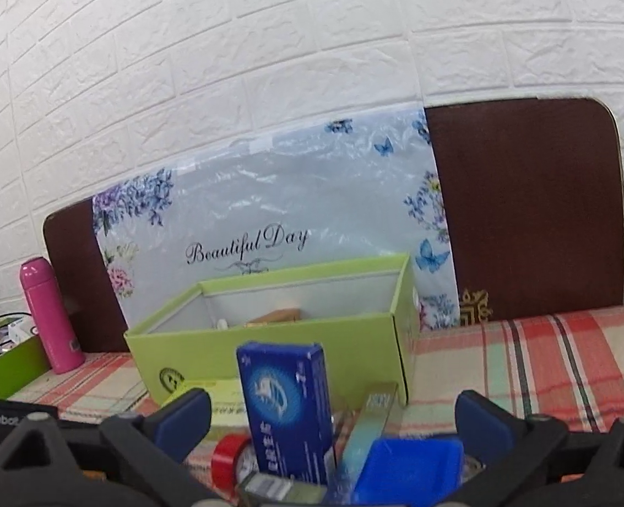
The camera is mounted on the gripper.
Determine whether pixel (416,417) or pixel (350,287) is closer to the camera. Pixel (416,417) is closest.
What depth does the camera see pixel (338,332) at (centimeters)? I'd say 31.2 cm.
How far is pixel (93,238) from me, looking through this camera (centimeters)? I'd say 57.9 cm.
Please determine whether pixel (414,172) is closer to the camera than pixel (273,314). Reply YES or NO. YES
Tell me the distance from the viewpoint to pixel (546,222). (in centimeters) Its depth is about 38.9 cm.
Pixel (338,332) and pixel (416,417): distance (centimeters)? It comes to 9.6 cm.
